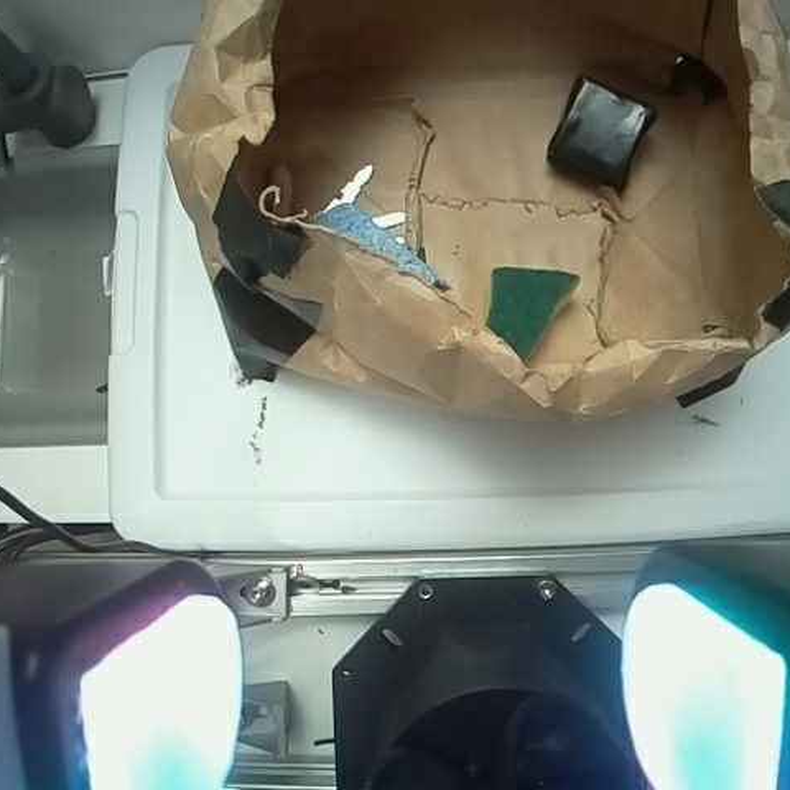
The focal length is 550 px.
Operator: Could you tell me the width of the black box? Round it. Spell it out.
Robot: four centimetres
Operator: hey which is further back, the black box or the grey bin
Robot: the grey bin
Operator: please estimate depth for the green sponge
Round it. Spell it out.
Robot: twenty-seven centimetres
